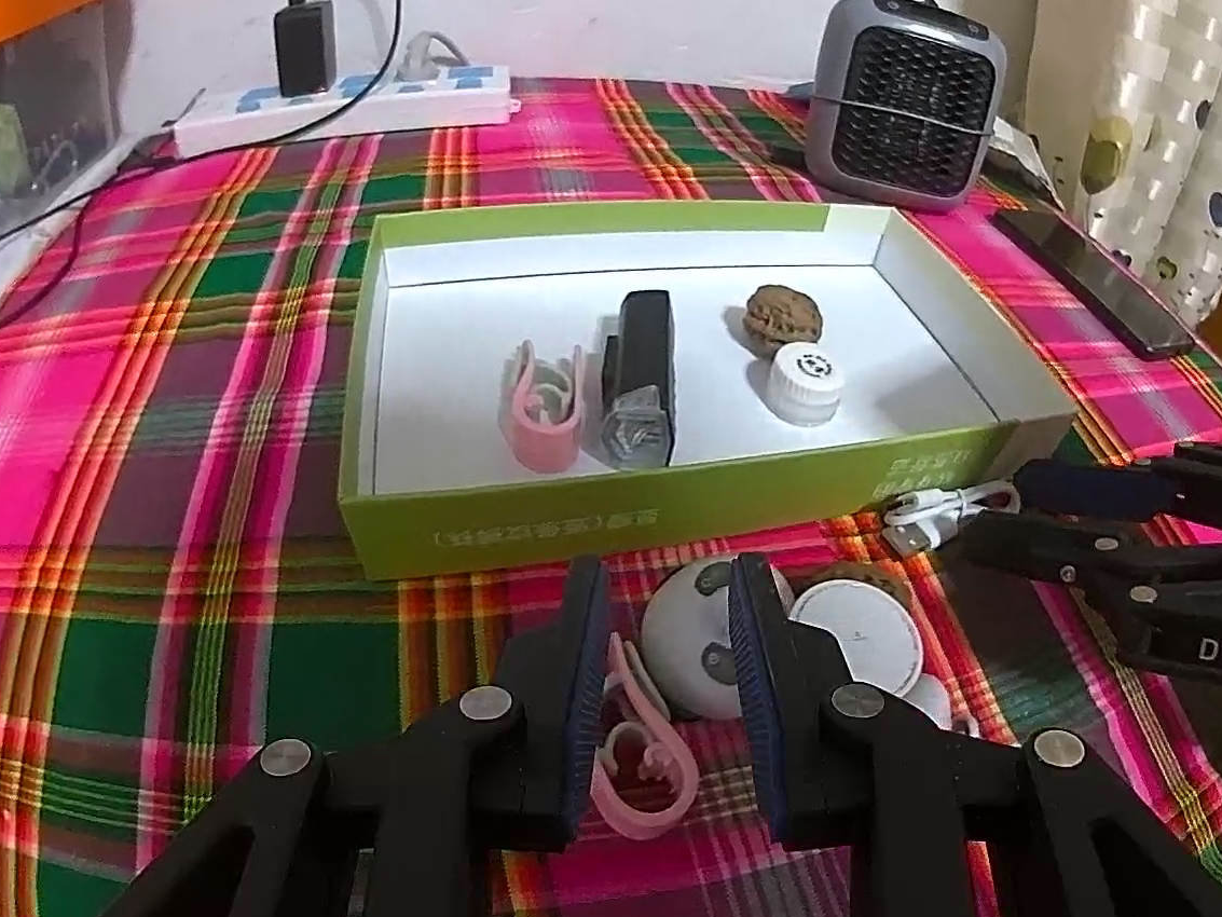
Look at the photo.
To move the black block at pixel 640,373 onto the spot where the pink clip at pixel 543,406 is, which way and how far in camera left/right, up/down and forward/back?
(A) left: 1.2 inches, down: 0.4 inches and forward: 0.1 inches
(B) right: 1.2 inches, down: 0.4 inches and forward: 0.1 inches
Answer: (A)
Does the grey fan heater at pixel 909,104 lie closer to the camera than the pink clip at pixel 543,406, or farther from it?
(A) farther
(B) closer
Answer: (A)
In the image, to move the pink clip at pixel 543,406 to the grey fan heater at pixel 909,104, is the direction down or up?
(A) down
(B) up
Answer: (B)
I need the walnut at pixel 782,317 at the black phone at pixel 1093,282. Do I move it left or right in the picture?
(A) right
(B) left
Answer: (A)
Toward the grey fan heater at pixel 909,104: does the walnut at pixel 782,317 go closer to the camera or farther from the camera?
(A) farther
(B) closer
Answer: (A)
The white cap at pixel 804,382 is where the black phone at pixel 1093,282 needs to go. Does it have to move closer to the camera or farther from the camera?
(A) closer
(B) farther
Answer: (A)
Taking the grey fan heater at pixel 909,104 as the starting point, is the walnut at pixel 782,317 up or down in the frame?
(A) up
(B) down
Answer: (B)
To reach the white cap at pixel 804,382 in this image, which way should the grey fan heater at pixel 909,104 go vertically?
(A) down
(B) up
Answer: (A)
